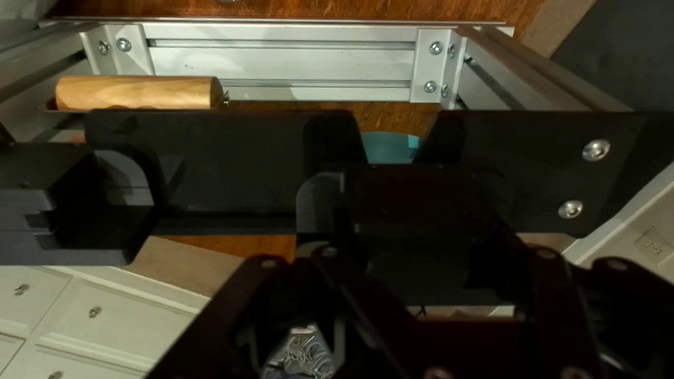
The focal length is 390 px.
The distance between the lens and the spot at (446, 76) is 40 cm.
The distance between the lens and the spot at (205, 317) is 9 cm.
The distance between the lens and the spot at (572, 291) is 10 cm.
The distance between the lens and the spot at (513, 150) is 21 cm.
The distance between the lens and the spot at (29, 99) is 28 cm.
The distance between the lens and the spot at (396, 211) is 15 cm.
